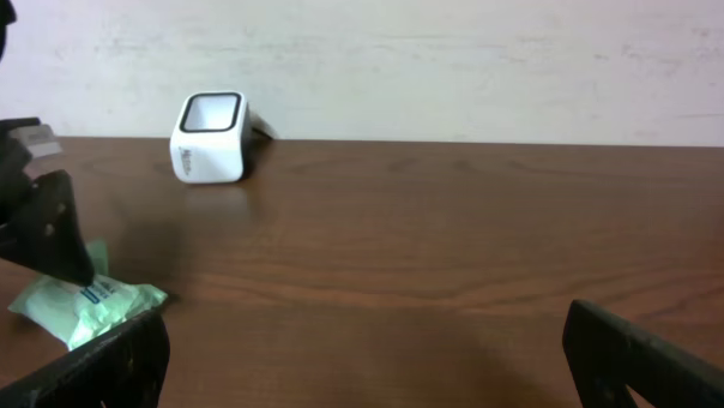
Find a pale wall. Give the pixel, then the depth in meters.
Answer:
(458,47), 0.525 meters

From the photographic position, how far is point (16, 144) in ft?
0.76

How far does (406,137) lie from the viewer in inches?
23.62

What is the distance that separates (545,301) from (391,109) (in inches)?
14.01

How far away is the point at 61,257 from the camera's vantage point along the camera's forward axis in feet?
0.82

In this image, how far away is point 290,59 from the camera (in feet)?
1.80

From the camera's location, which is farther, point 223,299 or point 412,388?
point 223,299

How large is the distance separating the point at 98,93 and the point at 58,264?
1.536 feet

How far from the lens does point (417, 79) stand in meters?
0.55

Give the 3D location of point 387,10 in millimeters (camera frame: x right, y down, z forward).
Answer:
(34, -254, 507)

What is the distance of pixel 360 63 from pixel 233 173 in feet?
0.77

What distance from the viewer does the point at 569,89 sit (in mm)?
543

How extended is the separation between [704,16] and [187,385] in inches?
27.13

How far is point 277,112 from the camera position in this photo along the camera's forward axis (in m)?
0.59

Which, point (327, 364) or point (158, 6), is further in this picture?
point (158, 6)

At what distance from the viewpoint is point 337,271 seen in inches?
13.99

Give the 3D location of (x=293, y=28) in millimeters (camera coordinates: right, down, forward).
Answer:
(-94, -240, 528)

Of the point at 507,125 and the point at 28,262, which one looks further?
the point at 507,125
